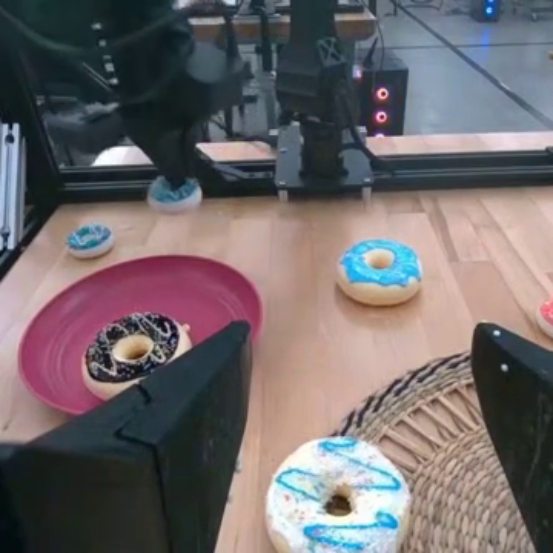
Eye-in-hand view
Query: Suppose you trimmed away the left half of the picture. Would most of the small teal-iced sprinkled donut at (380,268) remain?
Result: Yes
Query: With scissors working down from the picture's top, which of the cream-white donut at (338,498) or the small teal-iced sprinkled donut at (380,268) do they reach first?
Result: The small teal-iced sprinkled donut
